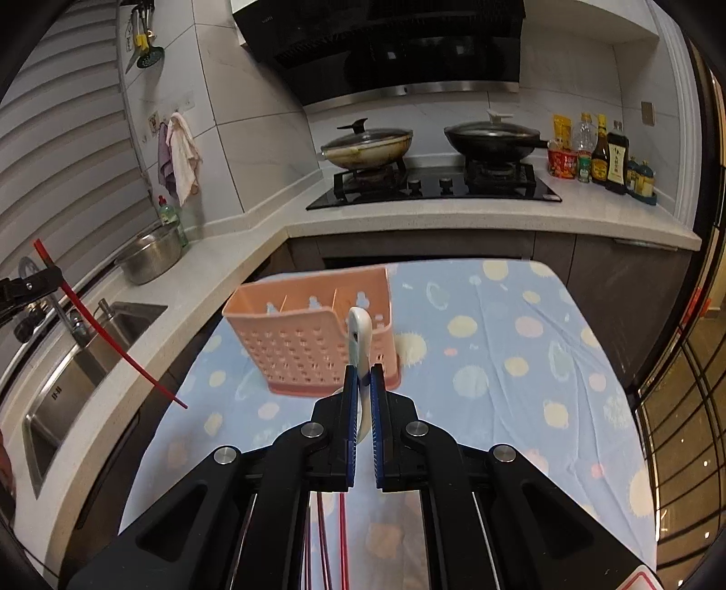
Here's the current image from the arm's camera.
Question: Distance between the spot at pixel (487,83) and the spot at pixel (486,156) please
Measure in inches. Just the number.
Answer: 15.2

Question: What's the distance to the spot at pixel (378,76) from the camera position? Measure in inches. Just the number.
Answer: 31.6

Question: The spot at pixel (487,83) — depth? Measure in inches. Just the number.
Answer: 28.8

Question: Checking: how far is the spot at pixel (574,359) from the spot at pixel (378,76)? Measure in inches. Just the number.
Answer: 42.9

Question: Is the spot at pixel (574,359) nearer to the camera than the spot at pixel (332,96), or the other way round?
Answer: spot at pixel (574,359)

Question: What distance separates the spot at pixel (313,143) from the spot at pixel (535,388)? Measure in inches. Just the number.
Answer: 50.5

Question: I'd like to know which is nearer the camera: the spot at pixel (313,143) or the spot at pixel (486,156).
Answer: spot at pixel (486,156)

